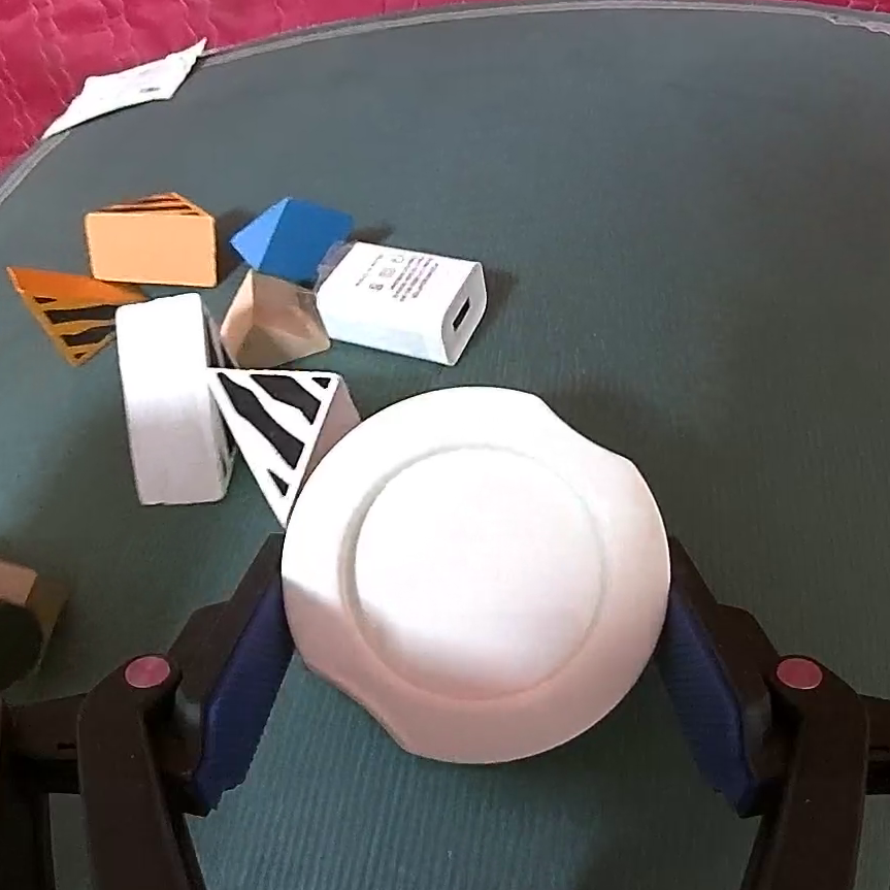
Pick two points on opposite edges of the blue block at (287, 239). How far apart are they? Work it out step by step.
Actual size: about 2.9 cm
Edges: (262, 272), (315, 204)
Size in the image = sqrt((315 - 262)^2 + (272 - 204)^2) = 86 px
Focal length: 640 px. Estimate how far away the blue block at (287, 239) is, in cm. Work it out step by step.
Depth = focal length * actual size / size in the image = 640 * 2.9 / 86 = 21.6 cm
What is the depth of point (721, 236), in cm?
21.4
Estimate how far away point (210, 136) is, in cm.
35.2
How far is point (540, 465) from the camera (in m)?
0.110
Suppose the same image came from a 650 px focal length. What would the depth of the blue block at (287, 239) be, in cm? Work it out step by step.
Depth = focal length * actual size / size in the image = 650 * 2.9 / 86 = 21.9 cm
